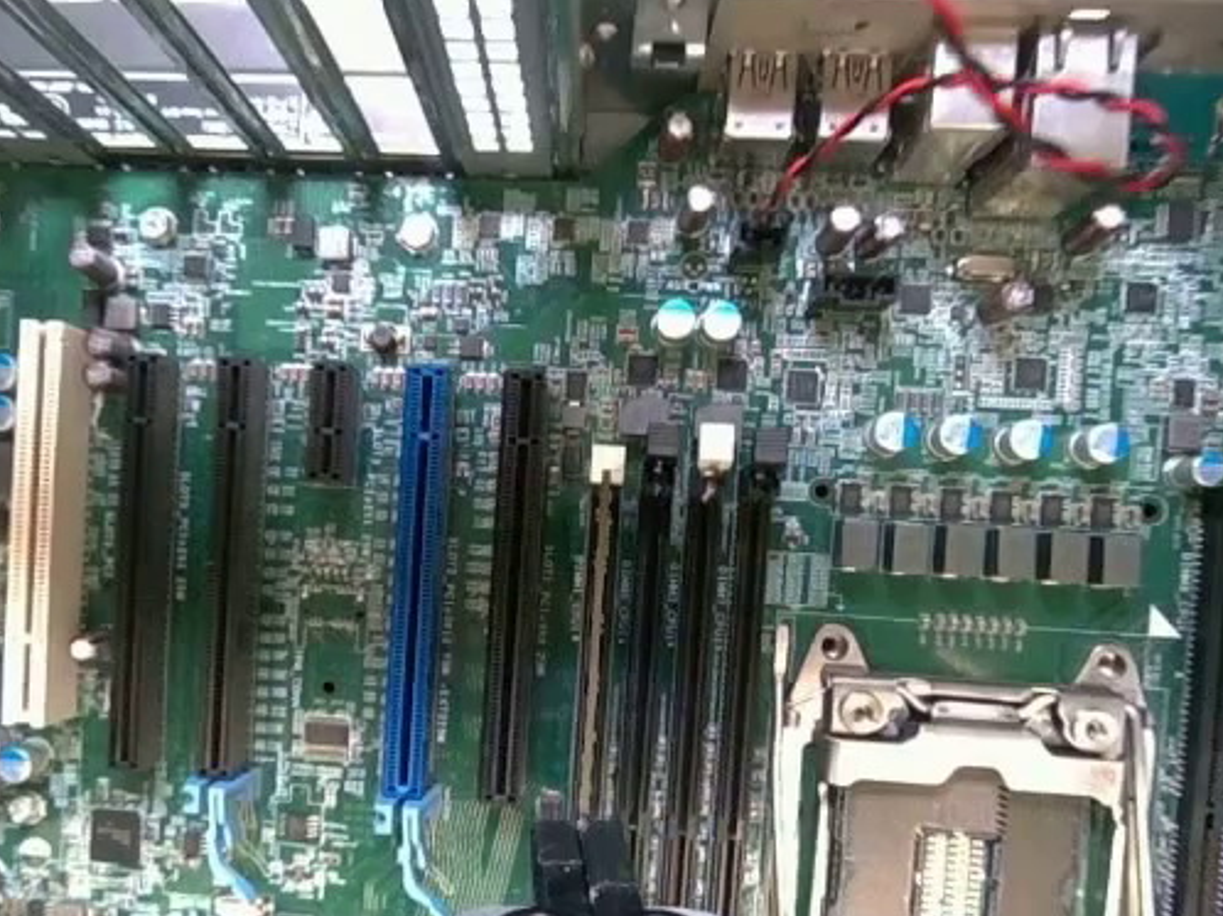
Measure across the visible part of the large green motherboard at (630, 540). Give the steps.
Physical size ~ 15.4 cm
Edges: (611, 166), (649, 892)
Apparent size = sqrt((649 - 611)**2 + (892 - 166)**2) = 727 px
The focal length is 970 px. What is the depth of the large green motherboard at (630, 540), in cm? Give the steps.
Depth = focal length * physical size / apparent size = 970 * 15.4 / 727 = 20.5 cm
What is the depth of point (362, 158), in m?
0.20
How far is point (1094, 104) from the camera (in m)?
0.17
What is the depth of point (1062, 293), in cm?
19.7
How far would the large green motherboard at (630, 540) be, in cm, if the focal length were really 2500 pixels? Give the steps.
Depth = focal length * physical size / apparent size = 2500 * 15.4 / 727 = 53.0 cm
